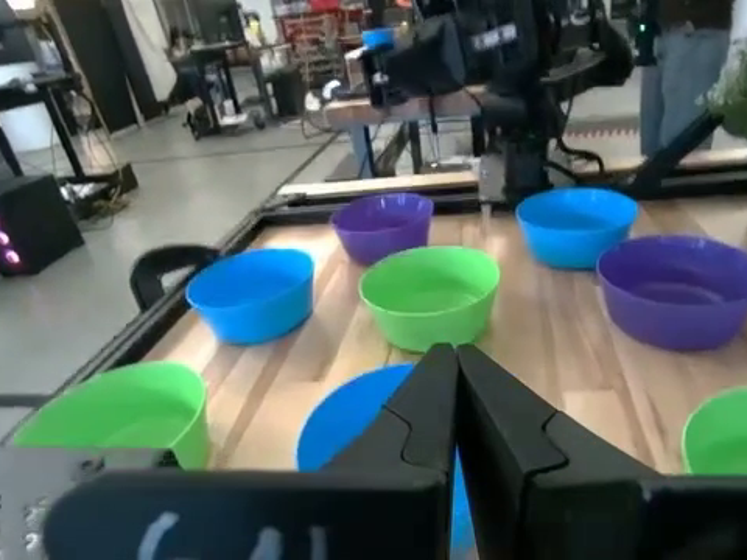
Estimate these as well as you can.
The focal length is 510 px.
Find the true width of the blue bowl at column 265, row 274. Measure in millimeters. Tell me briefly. Around 114mm across.
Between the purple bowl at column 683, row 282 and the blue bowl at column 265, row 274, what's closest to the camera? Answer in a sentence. That's the purple bowl.
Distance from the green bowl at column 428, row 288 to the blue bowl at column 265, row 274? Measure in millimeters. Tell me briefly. Estimated: 174mm.
